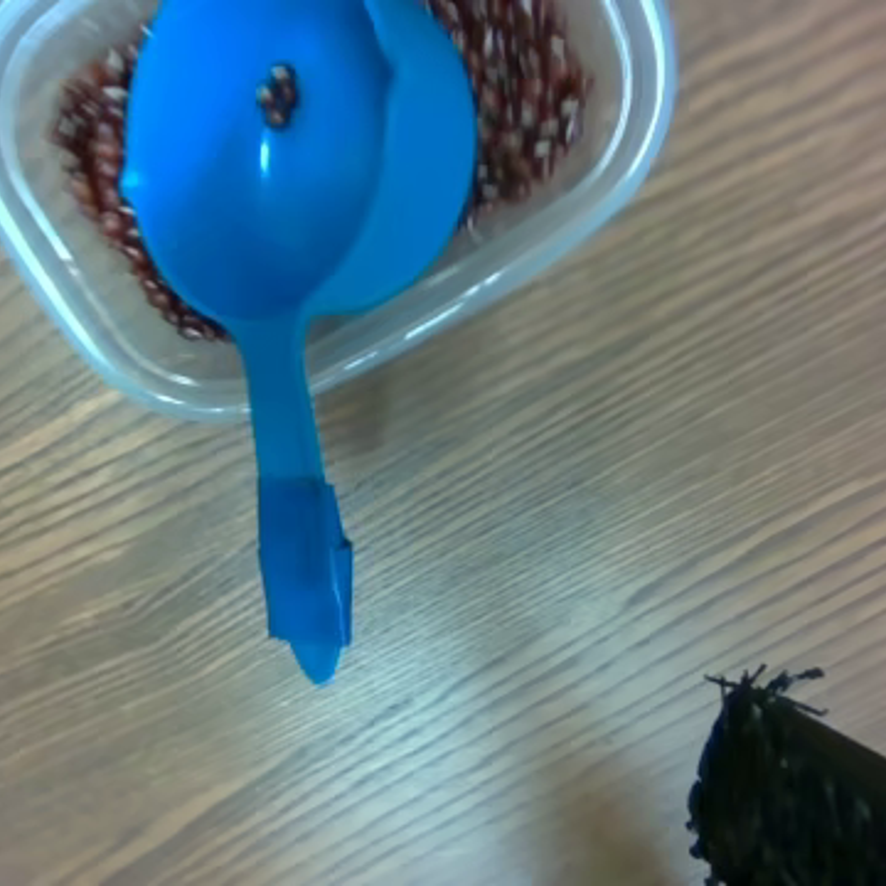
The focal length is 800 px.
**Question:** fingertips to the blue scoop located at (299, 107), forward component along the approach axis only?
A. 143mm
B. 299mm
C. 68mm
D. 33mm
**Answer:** A.

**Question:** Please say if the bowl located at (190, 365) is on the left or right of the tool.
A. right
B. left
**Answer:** B.

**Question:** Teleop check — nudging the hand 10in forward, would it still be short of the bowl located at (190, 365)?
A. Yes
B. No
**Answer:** B.

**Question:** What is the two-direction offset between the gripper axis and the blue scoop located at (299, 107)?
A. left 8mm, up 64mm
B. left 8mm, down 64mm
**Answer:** A.

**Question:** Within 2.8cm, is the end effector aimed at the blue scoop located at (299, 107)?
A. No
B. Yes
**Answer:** A.

